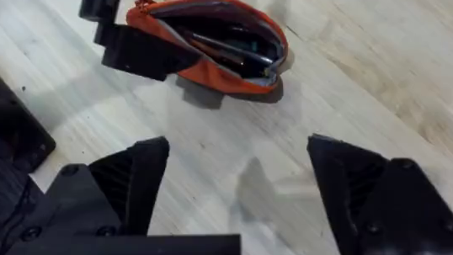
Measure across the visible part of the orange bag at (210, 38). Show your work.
Actual size ~ 21.1 cm
Endpoints: (130, 9), (281, 64)
Size in pixels = sqrt((281 - 130)**2 + (64 - 9)**2) = 161 px
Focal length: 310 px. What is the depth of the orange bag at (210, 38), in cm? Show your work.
Depth = focal length * actual size / size in pixels = 310 * 21.1 / 161 = 40.6 cm
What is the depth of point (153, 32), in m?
0.402
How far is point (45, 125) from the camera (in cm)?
50.8
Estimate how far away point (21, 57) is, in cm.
52.9
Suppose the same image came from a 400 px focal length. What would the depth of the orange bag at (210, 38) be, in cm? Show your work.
Depth = focal length * actual size / size in pixels = 400 * 21.1 / 161 = 52.4 cm
